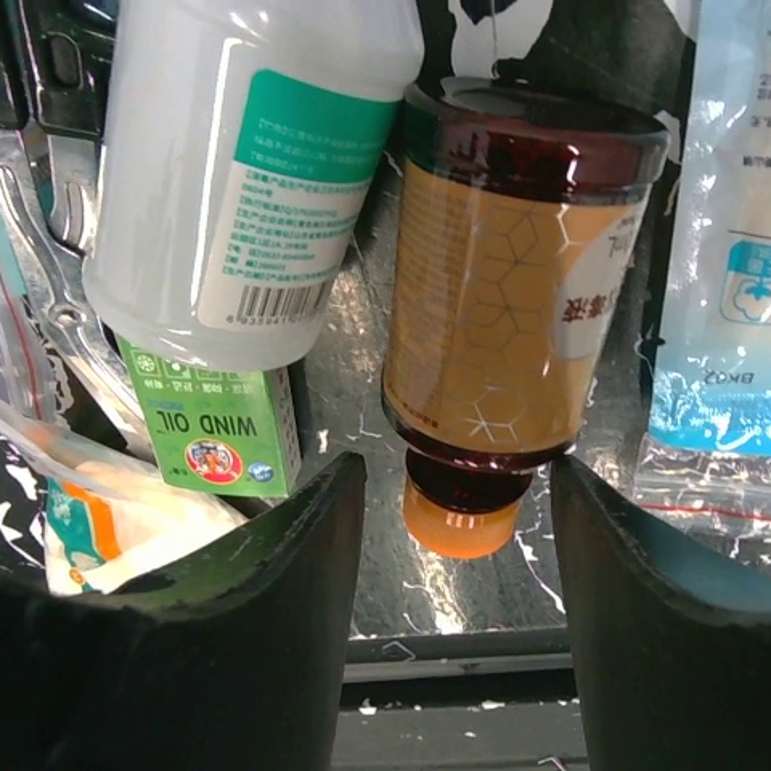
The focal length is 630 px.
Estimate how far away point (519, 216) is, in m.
0.095
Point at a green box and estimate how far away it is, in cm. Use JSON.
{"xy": [224, 426], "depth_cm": 15.7}
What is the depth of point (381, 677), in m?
0.253
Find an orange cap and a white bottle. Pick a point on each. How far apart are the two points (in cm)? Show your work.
Orange cap: at (452, 534), depth ~ 14.5 cm
White bottle: at (252, 108), depth ~ 8.9 cm
Difference in the image plane ~ 7.8 cm
Depth difference = 14.5 - 8.9 = 5.6 cm
Straight-line distance = sqrt(difference in the image plane**2 + depth difference**2) = sqrt(7.8**2 + 5.6**2) = 9.6 cm
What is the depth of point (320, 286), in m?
0.117
